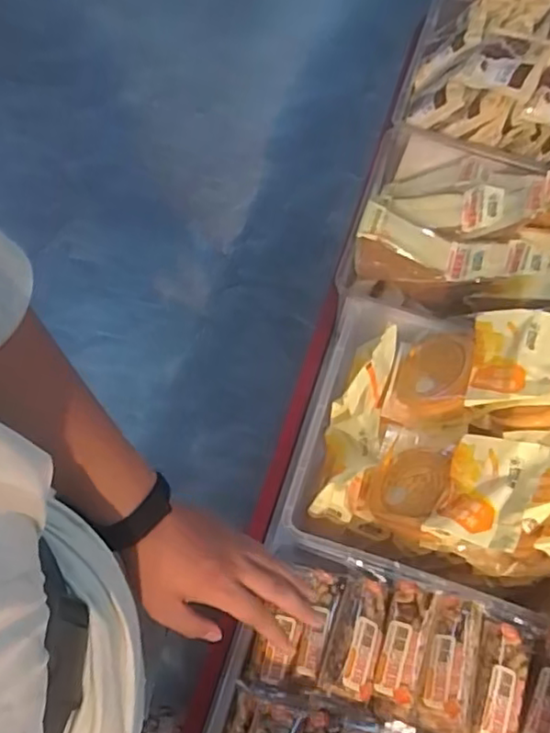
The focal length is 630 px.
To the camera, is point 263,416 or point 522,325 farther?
point 263,416

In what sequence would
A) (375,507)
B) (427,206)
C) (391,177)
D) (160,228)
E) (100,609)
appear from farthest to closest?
(160,228) → (391,177) → (427,206) → (375,507) → (100,609)

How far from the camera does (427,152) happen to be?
92.9cm

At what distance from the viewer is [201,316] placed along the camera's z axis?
5.712 feet

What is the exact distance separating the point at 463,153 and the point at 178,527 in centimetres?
67.1

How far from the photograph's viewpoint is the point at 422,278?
787mm

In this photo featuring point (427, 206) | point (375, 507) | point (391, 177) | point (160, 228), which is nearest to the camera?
point (375, 507)

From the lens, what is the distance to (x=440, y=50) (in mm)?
981

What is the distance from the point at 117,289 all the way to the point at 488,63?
44.28 inches

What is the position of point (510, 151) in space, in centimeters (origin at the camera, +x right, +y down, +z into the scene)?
(30.9, -27.6, 90.7)

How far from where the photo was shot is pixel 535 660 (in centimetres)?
53.9

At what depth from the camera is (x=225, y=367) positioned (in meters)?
1.66

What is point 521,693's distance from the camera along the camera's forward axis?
514 millimetres

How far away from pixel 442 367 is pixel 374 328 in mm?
99

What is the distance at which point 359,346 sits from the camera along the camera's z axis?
2.457 ft

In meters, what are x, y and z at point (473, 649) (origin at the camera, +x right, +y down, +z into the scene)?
(0.176, 0.254, 0.535)

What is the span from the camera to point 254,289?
176.6cm

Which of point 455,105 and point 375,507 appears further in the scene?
point 455,105

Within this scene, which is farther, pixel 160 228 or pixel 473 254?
pixel 160 228

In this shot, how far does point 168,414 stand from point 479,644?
3.645 feet

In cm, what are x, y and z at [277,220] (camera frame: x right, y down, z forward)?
(0.0, -40.5, 190.6)

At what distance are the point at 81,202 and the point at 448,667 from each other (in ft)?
5.58

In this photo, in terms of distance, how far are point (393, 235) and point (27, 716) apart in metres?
0.66
